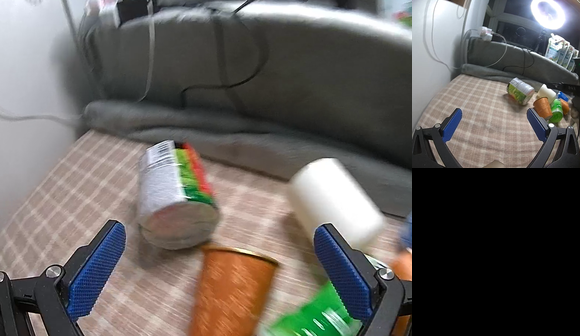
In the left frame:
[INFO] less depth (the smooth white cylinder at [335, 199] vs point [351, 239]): Point [351, 239]
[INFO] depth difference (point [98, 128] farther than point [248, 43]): 8 inches
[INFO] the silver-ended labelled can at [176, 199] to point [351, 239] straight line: 6 inches
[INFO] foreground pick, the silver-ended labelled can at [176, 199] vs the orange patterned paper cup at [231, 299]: The orange patterned paper cup
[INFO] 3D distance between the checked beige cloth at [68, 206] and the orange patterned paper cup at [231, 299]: 12 inches
